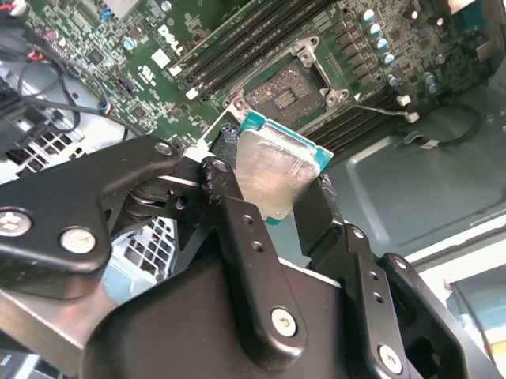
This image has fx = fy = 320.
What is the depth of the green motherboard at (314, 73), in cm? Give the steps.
Physical span ~ 35.0 cm
Endpoints: (93, 73), (485, 73)
Apparent span = 485 - 93 = 392 px
Distance = focal length * physical span / apparent span = 320 * 35.0 / 392 = 28.6 cm
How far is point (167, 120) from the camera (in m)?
0.31
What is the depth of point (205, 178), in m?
0.10
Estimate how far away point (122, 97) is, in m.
0.29
